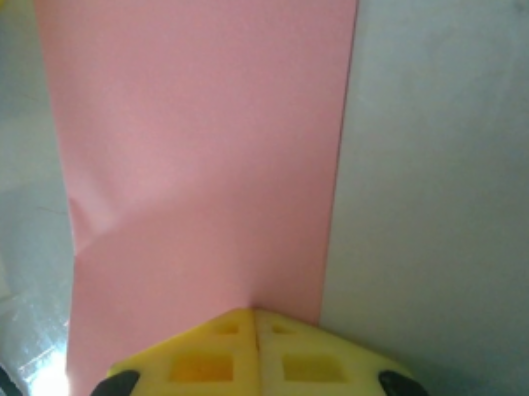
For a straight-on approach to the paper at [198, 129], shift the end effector 0.014 m to the left and 0.045 m up.
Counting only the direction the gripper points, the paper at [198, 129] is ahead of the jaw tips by 0.016 m.
